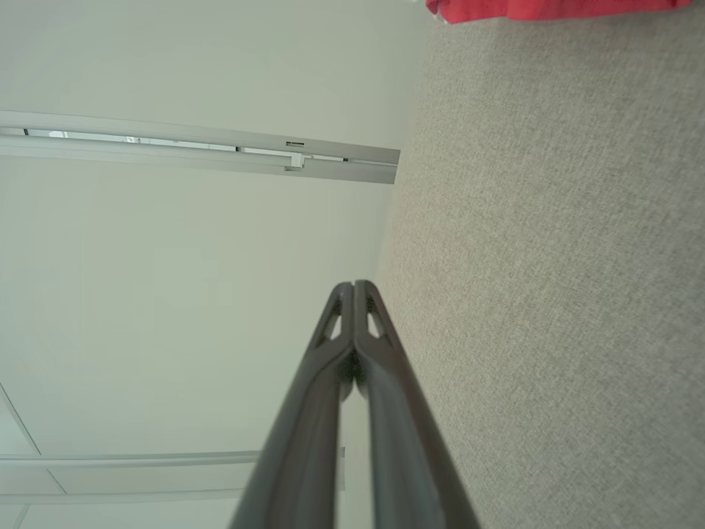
What's the distance from my viewpoint to the spot at x=102, y=173? Answer: roughly 24.9 in
At what distance from the camera does the spot at x=92, y=81 appear? Answer: roughly 22.2 in
Where along the depth axis is the spot at x=312, y=292, counting from the camera? Answer: roughly 32.6 in
How far is the spot at x=10, y=139 to the spot at x=92, y=81? Answer: roughly 7.5 in
Tell me the distance from the viewpoint to the spot at x=590, y=383. Answer: roughly 6.5 in
distance camera the spot at x=237, y=431 Answer: roughly 39.6 in
Looking at this photo, what's the depth of the spot at x=10, y=139? Answer: roughly 23.1 in
